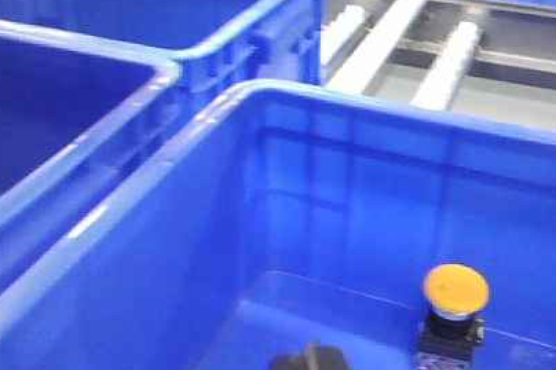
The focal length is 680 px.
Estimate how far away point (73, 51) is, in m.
0.483
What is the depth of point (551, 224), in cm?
42.2
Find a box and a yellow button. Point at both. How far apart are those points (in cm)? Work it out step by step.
Box: at (288, 224), depth ≈ 50.5 cm
Yellow button: at (456, 288), depth ≈ 41.2 cm
Gap across the image ≈ 10.9 cm
Depth gap = 50.5 - 41.2 = 9.3 cm
Total distance = √(gap across the image² + depth gap²) = √(10.9² + 9.3²) = 14.3 cm
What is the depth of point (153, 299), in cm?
38.1
